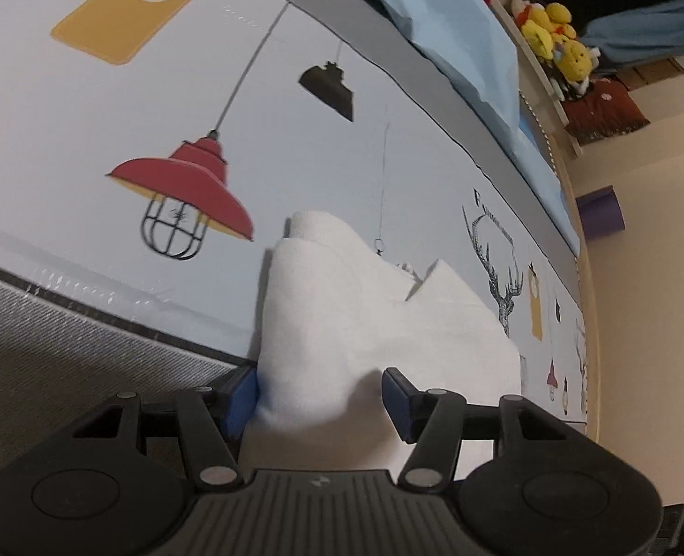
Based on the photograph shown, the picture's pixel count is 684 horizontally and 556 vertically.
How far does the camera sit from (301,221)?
0.200 m

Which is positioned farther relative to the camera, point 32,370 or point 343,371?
point 343,371

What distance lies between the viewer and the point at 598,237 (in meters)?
1.228

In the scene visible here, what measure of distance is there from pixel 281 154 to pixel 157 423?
17.5cm

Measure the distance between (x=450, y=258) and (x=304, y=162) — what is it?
0.177 meters

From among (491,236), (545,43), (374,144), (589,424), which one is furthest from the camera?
(545,43)

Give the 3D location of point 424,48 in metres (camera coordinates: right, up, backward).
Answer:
(0.131, 0.353, -0.440)

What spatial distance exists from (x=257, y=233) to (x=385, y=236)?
4.41 inches

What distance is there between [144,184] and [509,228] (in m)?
0.496

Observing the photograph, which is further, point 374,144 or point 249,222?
point 374,144

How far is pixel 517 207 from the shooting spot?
1.824 ft

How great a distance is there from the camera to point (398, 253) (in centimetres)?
26.9

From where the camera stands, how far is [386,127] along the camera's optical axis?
30.8 cm

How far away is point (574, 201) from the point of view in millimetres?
1065

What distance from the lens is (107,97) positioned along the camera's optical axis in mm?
134

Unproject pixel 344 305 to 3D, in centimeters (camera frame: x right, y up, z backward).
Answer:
(0.1, -1.4, -18.0)

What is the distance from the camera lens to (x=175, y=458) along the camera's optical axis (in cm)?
12.0

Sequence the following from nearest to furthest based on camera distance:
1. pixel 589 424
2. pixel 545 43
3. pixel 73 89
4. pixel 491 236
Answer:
pixel 73 89, pixel 491 236, pixel 589 424, pixel 545 43

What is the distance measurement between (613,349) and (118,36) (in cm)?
156.2

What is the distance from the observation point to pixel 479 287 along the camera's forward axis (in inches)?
14.27

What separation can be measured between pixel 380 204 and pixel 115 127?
196 millimetres

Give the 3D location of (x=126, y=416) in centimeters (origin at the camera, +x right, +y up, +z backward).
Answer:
(-5.6, -3.6, -7.3)

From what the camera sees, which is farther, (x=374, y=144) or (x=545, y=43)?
(x=545, y=43)
